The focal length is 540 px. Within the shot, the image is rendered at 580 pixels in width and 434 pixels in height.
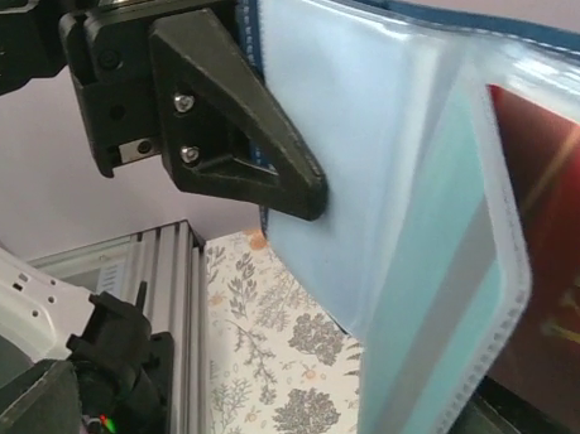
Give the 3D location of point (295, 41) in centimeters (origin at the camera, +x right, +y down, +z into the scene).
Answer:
(0.1, -4.6, 13.9)

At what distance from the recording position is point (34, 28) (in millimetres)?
243

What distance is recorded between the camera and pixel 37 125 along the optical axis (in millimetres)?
673

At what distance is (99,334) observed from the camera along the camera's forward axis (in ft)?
1.528

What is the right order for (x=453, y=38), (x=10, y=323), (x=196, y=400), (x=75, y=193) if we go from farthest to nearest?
1. (x=75, y=193)
2. (x=196, y=400)
3. (x=10, y=323)
4. (x=453, y=38)

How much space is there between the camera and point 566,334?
102 mm

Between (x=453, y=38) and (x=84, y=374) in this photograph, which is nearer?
(x=453, y=38)

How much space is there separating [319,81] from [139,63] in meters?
0.074

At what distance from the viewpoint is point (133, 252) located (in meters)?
0.771

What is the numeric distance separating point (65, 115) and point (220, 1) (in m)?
0.560

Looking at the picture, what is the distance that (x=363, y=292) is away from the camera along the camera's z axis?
153mm

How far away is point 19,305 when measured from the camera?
1.403ft

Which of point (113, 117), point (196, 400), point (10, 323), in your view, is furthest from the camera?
point (196, 400)

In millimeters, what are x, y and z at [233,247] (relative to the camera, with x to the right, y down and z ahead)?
(-79, 42, 740)

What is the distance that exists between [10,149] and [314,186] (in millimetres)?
666

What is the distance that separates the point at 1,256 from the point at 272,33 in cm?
38.3

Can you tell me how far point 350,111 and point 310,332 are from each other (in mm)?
494

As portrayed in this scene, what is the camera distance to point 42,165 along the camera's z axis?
71.2 centimetres

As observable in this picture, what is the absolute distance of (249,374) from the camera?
57.8 centimetres

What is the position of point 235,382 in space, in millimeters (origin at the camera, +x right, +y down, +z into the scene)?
(-58, 174, 575)

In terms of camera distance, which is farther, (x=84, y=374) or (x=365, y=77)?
(x=84, y=374)

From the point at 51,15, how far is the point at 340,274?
0.191 m
